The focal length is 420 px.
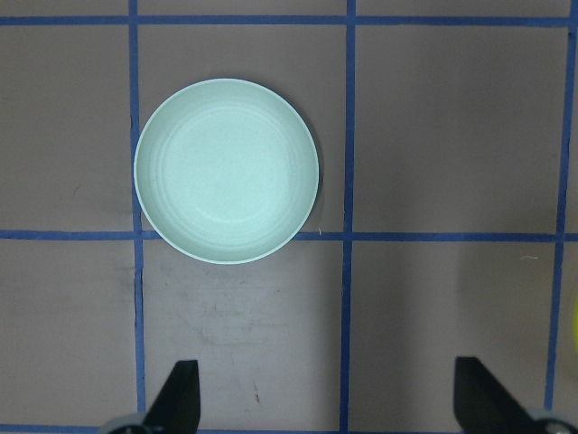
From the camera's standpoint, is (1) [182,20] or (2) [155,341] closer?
(1) [182,20]

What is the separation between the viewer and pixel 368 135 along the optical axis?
47.2 cm

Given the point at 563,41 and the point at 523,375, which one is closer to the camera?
the point at 563,41

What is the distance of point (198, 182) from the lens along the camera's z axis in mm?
475

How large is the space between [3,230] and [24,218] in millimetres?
30

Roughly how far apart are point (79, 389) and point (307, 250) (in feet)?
1.06

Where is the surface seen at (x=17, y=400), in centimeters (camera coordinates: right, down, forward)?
(-33.5, 22.3, 50.4)

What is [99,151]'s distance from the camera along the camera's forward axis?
1.568ft

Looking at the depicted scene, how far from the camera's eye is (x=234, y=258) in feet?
1.53

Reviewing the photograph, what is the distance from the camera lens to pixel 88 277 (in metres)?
0.49

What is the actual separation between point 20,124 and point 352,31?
1.286 feet

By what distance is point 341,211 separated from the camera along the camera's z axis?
0.48m

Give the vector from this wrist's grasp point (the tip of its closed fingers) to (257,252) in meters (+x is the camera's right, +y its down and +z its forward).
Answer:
(-0.051, -0.018, 0.304)

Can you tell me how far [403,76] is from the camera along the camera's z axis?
466 millimetres

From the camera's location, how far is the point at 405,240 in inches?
18.94

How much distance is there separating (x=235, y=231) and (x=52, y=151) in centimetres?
22.9

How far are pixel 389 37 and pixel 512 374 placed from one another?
16.32 inches

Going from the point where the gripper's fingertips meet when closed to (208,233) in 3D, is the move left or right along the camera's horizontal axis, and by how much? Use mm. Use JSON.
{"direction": "left", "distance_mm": 109}

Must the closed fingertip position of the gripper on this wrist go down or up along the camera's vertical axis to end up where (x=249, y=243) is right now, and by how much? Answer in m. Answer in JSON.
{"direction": "up", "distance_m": 0.027}

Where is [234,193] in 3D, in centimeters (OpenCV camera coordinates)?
(-6.7, -2.6, 47.6)

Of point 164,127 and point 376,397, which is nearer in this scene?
point 164,127

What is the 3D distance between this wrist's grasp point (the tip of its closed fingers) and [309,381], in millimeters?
363

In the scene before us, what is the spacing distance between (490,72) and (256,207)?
0.990ft

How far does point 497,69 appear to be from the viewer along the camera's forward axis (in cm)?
46.4

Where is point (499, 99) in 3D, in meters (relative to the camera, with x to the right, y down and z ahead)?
(0.231, -0.130, 0.466)
